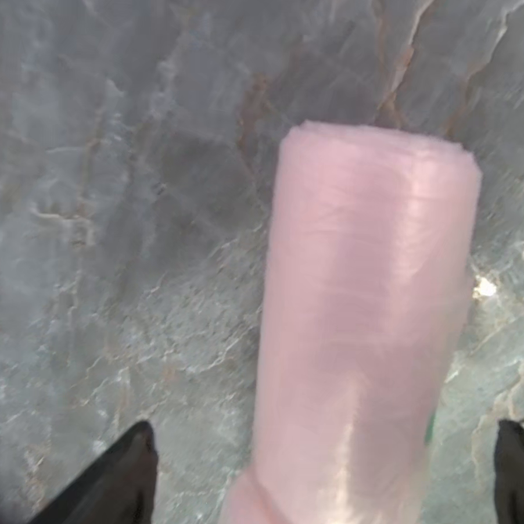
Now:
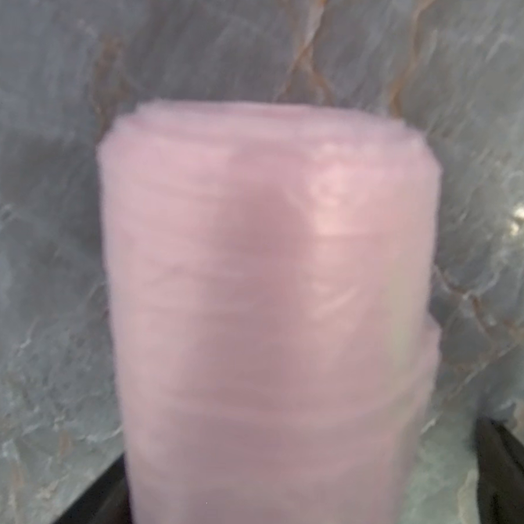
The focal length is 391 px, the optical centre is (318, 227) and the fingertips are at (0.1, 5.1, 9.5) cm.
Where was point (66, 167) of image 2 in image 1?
[211, 160]
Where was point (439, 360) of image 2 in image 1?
[465, 323]
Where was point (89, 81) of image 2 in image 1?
[239, 102]
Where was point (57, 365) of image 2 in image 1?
[176, 308]
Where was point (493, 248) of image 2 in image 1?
[509, 241]
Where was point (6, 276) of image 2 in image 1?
[150, 236]
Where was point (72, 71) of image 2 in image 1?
[229, 95]
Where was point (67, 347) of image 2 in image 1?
[186, 294]
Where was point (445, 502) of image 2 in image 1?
[461, 441]
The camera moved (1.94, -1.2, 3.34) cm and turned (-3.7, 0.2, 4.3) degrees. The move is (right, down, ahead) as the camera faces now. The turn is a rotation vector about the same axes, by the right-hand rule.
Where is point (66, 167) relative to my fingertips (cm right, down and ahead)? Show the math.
Match in image 1: (211, 160)
Lens distortion: small
With the camera's turn undone = (211, 160) rotated by (3.7, -0.2, -4.3) degrees = (202, 142)
Disparity in x = 202 - 66 = 136 px
Pixels from centre = 202 - 318 = -116 px
Depth = (focal length * move right - pixels from centre * move ahead) / disparity = (391 * 1.94 - (-116) * 3.34) / 136 = (758.54 - (-387.44)) / 136 = 1145.98 / 136 = 8.4 cm
Right of the camera = (x - centre x) * depth / focal length = (66 - 318) * 8.4 / 391 = -5.4 cm
Down from the camera = (y - centre y) * depth / focal length = (167 - 227) * 8.4 / 391 = -1.3 cm
Offset = (right, down, depth) - fingertips = (-5.4, -1.3, 8.4) - (0.1, 5.1, 9.5) = (-5.5, -6.4, -1.1) cm
Between the fingers? no
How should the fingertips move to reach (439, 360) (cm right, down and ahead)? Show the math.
Match in image 1: (465, 323)
Lens distortion: small
With the camera's turn undone = (465, 323) rotated by (3.7, -0.2, -4.3) degrees = (467, 286)
Disparity in y = 286 - 360 = -74 px
Pixels from centre = 286 - 227 = 59 px
Depth = (focal length * move down - pixels from centre * move ahead) / disparity = (391 * (-1.2) - 59 * 3.34) / (-74) = (-469.2 - 197.06) / (-74) = -666.26 / (-74) = 9.0 cm
Right of the camera ≈ 2.8 cm
Down from the camera ≈ 2.8 cm
Offset = (right, down, depth) - fingertips = (2.8, 2.8, 9.0) - (0.1, 5.1, 9.5) = (2.7, -2.3, -0.5) cm
Between the fingers? no
